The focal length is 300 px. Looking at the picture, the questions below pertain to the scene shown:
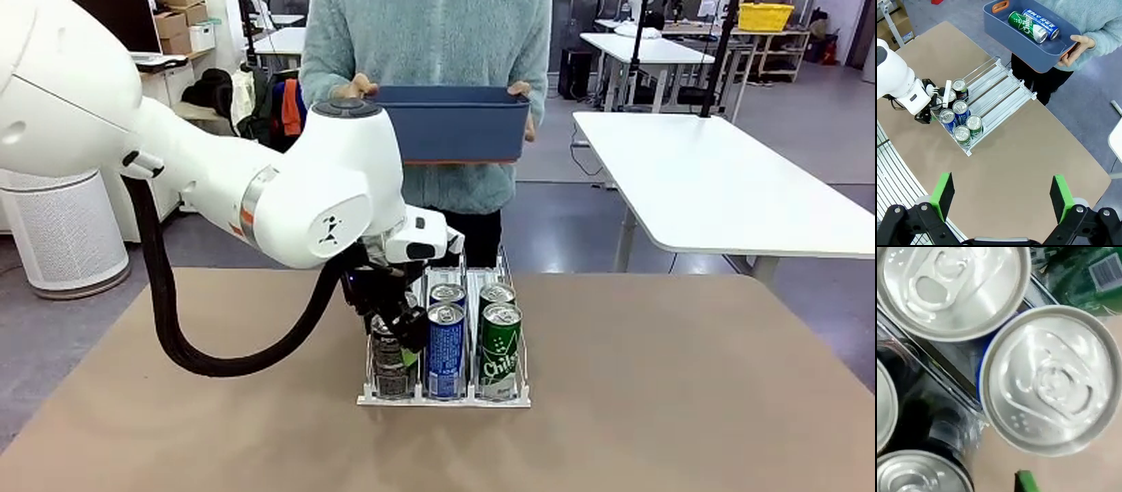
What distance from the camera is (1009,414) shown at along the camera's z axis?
0.101 meters

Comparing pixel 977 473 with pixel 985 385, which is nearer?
pixel 985 385

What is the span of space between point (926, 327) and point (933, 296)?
10 millimetres

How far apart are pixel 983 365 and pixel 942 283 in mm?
30

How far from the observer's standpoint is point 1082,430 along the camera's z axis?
107 millimetres

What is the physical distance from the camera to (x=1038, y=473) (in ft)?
0.844

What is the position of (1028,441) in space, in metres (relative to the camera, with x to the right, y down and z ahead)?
(0.011, 0.025, 0.105)

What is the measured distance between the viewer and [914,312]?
0.311ft

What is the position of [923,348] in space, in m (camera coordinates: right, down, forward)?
(-0.058, -0.017, 0.226)

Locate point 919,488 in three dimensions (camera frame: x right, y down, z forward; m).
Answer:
(-0.032, 0.050, 0.116)

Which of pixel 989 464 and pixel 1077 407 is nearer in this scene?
pixel 1077 407

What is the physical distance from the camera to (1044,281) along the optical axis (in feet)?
0.712

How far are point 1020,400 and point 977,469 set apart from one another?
0.556 ft

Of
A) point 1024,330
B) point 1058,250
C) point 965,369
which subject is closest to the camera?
point 1024,330

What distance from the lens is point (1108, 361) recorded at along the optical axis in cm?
10.4

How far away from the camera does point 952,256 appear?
0.303 ft

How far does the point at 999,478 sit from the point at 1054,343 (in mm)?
187

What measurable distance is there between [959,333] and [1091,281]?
81mm

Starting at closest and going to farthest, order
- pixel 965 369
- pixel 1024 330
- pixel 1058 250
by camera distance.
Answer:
pixel 1024 330 < pixel 1058 250 < pixel 965 369

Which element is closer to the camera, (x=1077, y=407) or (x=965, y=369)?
(x=1077, y=407)

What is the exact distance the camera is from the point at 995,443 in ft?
0.817

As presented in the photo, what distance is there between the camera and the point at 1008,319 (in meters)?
0.099

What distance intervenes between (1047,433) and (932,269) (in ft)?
0.222
